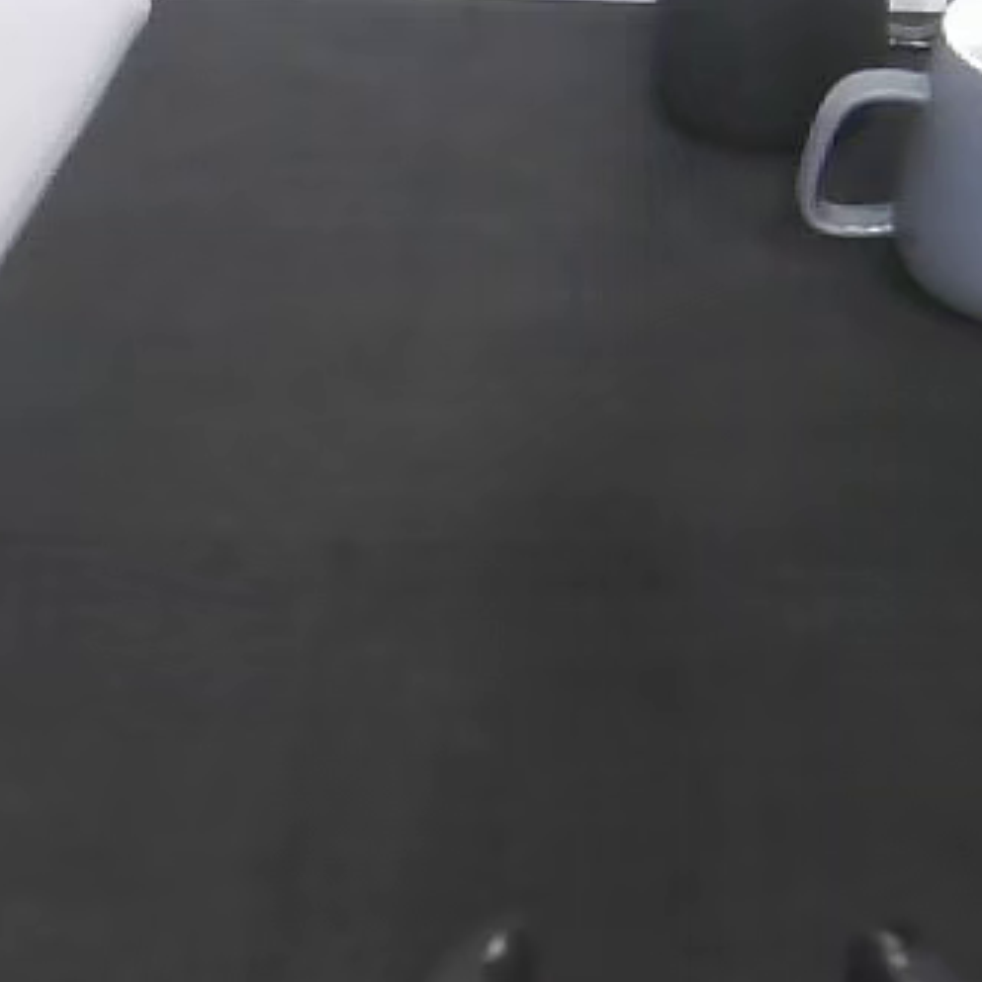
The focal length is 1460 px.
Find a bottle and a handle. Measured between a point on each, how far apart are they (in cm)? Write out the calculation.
Bottle: at (752, 51), depth ≈ 51.7 cm
Handle: at (876, 84), depth ≈ 44.8 cm
Gap in the image plane ≈ 5.0 cm
Depth gap = 51.7 - 44.8 = 6.9 cm
Total distance = sqrt(gap in the image plane^2 + depth gap^2) = sqrt(5.0^2 + 6.9^2) = 8.5 cm
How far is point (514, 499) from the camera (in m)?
0.41
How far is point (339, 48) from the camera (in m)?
0.59
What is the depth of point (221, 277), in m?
0.48
